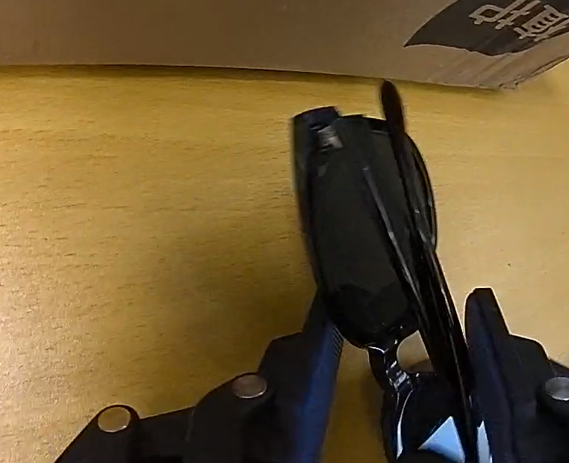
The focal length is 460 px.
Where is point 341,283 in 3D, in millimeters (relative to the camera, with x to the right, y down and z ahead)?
(12, 12, 101)

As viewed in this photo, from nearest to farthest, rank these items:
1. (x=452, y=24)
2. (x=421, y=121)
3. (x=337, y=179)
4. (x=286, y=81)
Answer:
(x=337, y=179)
(x=452, y=24)
(x=286, y=81)
(x=421, y=121)

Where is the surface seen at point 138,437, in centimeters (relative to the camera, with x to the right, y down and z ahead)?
(-2.9, 3.8, 7.6)

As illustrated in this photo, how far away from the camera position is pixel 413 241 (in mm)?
100

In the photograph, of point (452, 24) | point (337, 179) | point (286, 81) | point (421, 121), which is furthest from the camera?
point (421, 121)

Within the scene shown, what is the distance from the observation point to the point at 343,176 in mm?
99

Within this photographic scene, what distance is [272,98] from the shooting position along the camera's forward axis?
149 mm

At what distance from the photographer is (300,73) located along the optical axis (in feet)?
0.51

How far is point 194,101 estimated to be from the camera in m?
0.14

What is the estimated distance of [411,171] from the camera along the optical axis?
0.340ft

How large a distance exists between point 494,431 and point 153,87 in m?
0.13

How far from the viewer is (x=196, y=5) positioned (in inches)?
4.13

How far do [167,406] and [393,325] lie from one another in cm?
6.2

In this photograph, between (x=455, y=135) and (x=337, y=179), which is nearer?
(x=337, y=179)

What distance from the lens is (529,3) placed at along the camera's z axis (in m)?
0.12

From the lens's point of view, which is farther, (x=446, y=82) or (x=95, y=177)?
(x=446, y=82)

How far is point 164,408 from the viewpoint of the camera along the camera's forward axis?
4.38 inches

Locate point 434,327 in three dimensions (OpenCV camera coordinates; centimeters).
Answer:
(3.4, 2.3, 10.1)

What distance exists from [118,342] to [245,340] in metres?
0.04

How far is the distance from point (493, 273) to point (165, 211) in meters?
0.13

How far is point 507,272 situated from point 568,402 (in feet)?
0.39

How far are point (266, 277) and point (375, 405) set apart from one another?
0.05 metres
